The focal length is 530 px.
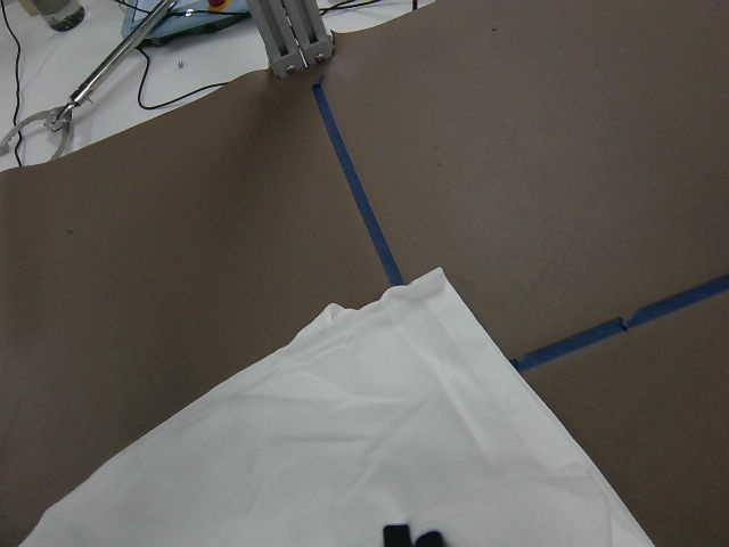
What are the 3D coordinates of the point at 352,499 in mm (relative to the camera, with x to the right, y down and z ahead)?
(-8, 141, 326)

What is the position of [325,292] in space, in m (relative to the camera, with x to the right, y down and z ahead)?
(-0.032, 0.016, 0.414)

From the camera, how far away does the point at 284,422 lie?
36.2 centimetres

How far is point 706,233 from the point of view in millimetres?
364

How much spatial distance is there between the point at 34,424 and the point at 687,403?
0.47 meters

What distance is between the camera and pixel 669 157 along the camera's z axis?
40.3 cm

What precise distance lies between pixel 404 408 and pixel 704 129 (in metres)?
0.32

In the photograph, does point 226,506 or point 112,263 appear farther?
point 112,263

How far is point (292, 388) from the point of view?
37.4cm

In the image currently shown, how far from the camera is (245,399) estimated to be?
1.239 ft

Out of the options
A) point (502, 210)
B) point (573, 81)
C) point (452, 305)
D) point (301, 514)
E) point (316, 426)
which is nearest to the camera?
point (301, 514)

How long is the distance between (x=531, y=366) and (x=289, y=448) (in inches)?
6.65

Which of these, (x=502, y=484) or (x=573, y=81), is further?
(x=573, y=81)

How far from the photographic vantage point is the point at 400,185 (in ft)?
1.48

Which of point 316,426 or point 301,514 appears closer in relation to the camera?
point 301,514

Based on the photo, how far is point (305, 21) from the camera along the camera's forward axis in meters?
0.51

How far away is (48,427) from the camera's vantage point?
1.341 feet

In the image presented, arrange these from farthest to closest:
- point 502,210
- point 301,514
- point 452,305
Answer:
point 502,210 > point 452,305 > point 301,514

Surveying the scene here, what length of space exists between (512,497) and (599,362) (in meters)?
0.10

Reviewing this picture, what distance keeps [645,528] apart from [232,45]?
791 millimetres

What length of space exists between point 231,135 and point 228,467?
32.8cm

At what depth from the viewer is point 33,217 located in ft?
1.77

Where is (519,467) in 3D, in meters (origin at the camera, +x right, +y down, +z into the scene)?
(0.091, 0.116, 0.311)
